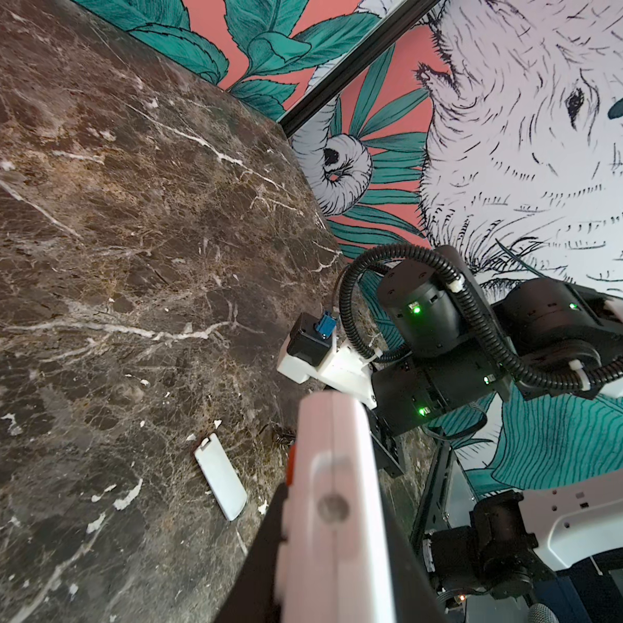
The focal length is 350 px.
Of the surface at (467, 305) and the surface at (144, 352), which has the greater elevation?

the surface at (467, 305)

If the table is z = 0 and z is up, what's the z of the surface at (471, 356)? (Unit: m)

0.200 m

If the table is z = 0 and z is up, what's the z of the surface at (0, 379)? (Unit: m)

0.000 m

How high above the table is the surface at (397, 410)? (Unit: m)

0.125 m

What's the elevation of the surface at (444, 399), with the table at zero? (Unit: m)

0.165 m

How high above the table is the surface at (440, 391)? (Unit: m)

0.165 m

